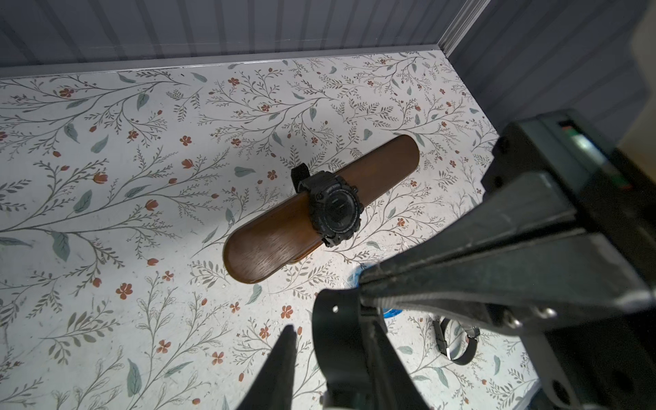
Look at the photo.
Relative to the camera, the point at 537,14 sits at a depth of 533 millimeters.
From the point at 430,259 to the stand at 280,244 it is 134 millimeters.
The range from the camera to the stand at 280,244 is 194 millimeters.
